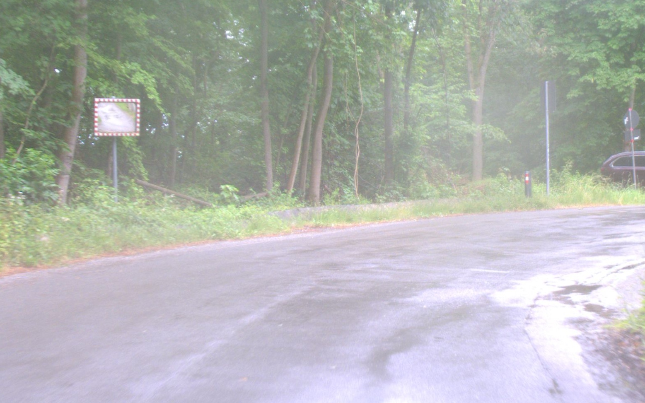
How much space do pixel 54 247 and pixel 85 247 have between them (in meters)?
0.94

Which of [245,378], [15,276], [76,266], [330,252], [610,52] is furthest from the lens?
[610,52]

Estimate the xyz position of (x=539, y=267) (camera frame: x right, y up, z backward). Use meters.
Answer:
(3.14, -0.95, -20.57)

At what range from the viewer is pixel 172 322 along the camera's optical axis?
1255cm

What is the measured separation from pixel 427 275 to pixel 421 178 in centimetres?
2465

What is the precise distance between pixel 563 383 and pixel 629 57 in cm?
5240

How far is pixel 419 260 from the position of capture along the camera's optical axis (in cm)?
2071

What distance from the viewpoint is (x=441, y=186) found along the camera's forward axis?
125ft

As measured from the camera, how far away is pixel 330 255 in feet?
69.9

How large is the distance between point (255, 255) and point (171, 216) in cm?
410

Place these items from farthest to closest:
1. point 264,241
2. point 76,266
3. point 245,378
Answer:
point 264,241
point 76,266
point 245,378

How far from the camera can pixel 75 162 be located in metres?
31.7

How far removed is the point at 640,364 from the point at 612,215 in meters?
22.0

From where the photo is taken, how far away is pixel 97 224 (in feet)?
68.5

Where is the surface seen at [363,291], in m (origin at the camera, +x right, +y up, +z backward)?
(0.48, -1.05, -16.59)

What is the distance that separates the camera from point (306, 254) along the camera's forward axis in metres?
21.5

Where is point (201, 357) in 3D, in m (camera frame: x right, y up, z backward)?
(-0.93, -1.19, -10.90)

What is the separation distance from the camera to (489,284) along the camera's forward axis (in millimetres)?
18171

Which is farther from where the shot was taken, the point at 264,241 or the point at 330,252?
the point at 264,241

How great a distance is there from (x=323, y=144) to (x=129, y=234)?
2035 cm

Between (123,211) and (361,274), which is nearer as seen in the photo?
(361,274)

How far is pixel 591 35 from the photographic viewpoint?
62.9m

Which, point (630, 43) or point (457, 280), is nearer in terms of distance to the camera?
point (457, 280)
